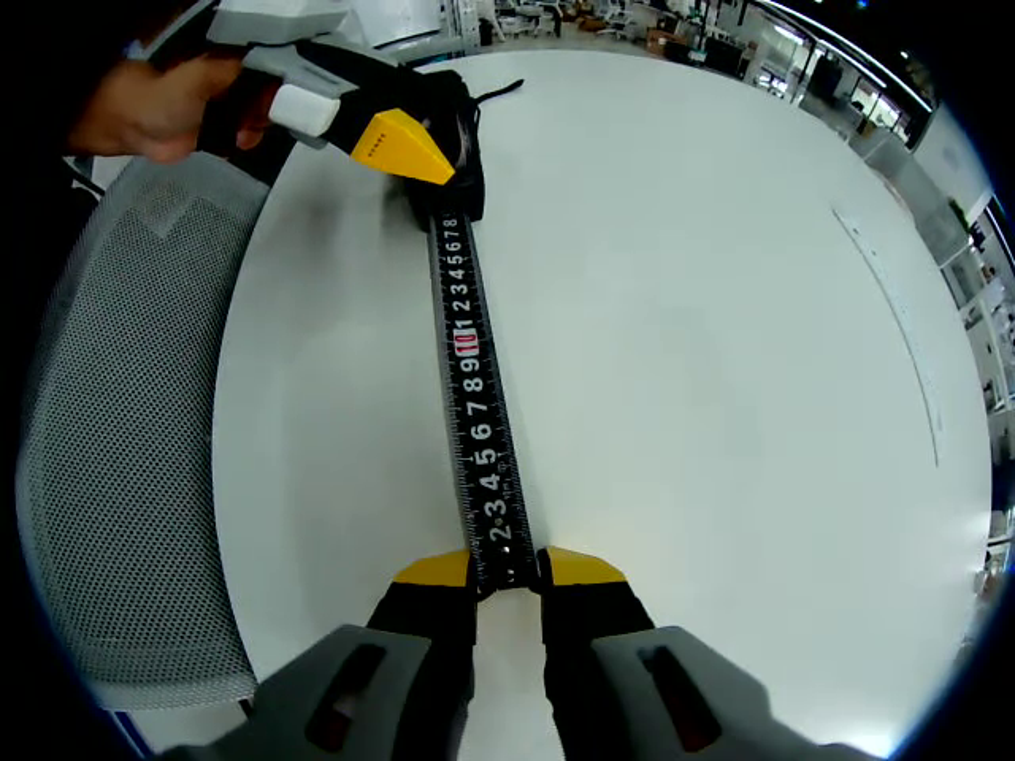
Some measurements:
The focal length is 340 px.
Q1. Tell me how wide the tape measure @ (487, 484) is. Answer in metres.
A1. 0.023 m.

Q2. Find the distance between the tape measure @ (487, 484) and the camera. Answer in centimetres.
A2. 12.1 cm.

